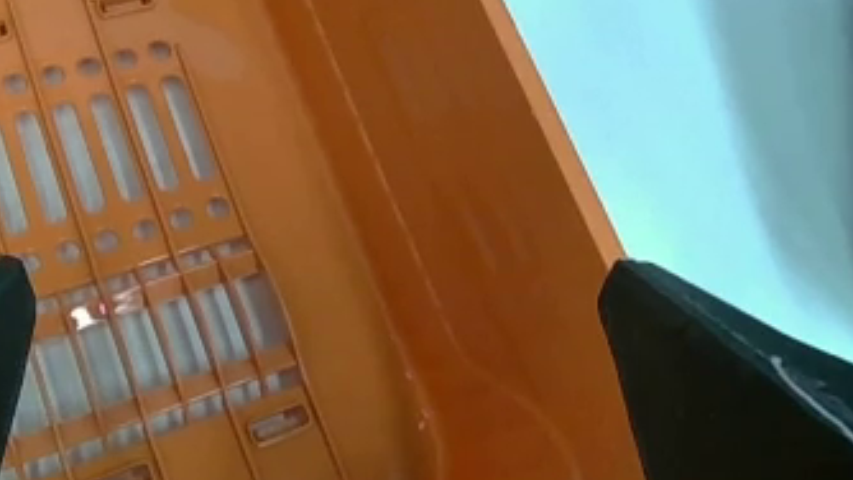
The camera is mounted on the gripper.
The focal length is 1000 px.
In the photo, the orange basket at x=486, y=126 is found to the right of the gripper.
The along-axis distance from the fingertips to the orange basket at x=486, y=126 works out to 5.2 inches.
